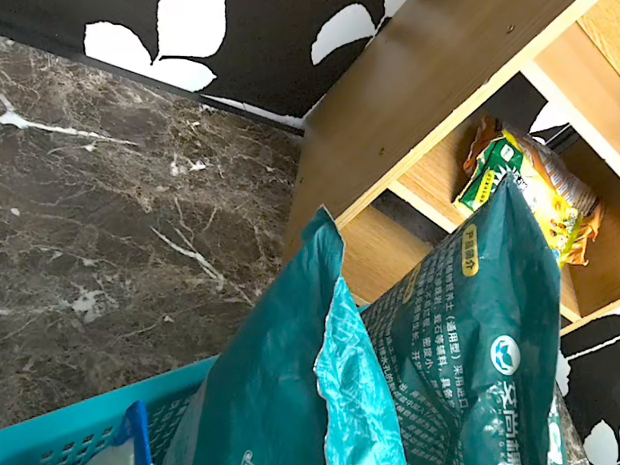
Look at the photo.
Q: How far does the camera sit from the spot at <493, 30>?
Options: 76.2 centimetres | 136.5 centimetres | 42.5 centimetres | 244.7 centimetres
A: 42.5 centimetres
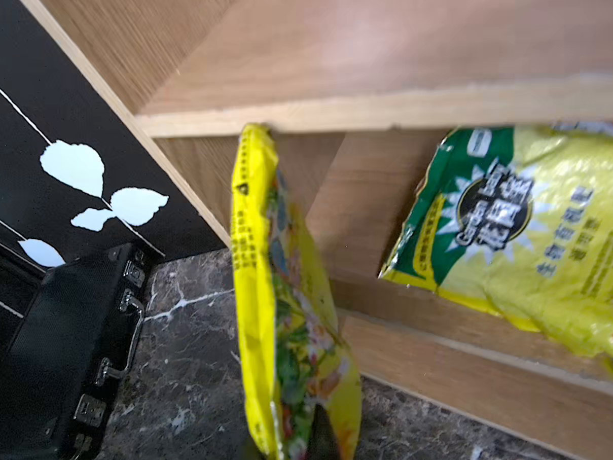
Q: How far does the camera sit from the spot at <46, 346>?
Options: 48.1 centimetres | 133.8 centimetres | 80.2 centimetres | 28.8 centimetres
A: 48.1 centimetres
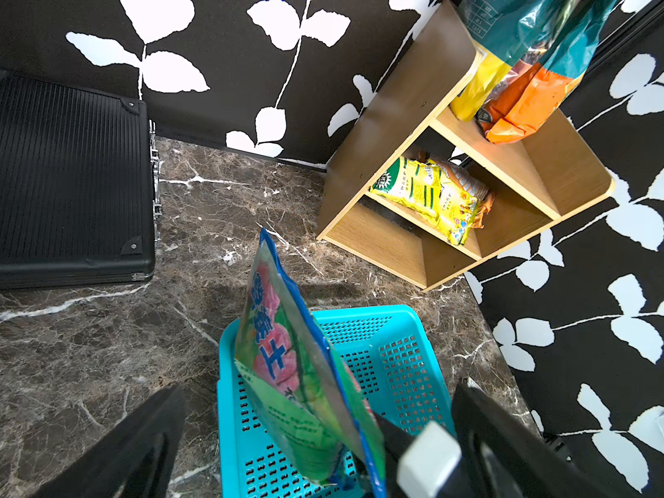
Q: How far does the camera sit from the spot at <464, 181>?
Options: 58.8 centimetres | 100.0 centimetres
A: 58.8 centimetres
